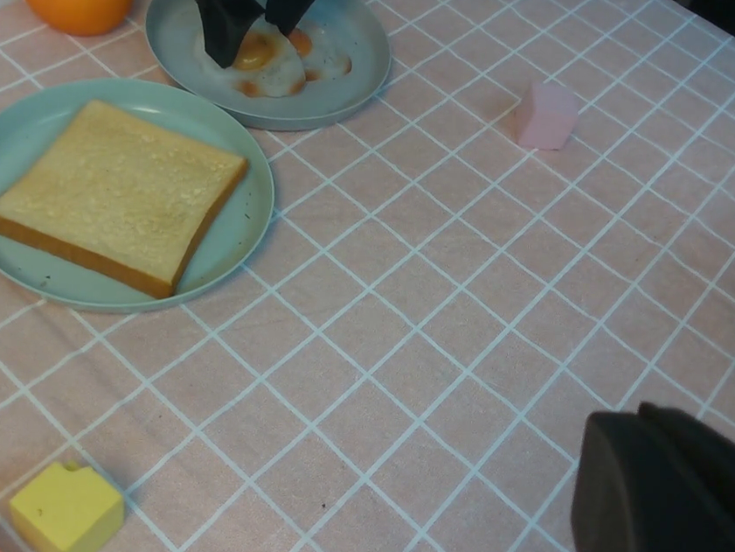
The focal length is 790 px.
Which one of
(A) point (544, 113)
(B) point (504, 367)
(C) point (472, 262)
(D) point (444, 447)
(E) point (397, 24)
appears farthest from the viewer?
(E) point (397, 24)

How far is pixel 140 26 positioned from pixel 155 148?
0.152m

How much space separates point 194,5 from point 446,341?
34.3cm

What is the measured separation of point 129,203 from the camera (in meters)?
0.473

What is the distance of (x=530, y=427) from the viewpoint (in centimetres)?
46.6

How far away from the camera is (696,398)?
505 mm

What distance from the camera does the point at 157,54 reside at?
1.864 ft

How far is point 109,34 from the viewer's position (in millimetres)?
589

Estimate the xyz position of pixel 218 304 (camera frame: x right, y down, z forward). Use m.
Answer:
(-0.089, 0.017, 0.469)

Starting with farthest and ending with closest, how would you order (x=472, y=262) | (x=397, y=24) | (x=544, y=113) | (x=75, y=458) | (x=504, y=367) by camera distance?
(x=397, y=24), (x=544, y=113), (x=472, y=262), (x=504, y=367), (x=75, y=458)

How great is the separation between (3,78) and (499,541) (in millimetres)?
442

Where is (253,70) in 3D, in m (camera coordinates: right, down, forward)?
(-0.085, -0.153, 0.583)

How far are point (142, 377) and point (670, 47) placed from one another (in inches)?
22.33

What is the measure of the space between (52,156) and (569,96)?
372 mm

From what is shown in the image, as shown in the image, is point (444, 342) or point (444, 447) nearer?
point (444, 447)

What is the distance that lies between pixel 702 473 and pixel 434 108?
543 mm

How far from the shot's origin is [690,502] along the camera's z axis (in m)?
0.089

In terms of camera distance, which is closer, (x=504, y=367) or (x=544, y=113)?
(x=504, y=367)

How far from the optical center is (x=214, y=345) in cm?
45.2

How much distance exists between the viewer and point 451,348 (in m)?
0.487

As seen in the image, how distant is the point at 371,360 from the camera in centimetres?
46.9

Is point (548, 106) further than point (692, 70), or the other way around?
point (692, 70)

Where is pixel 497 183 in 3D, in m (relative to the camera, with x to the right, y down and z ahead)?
(0.095, -0.068, 0.583)
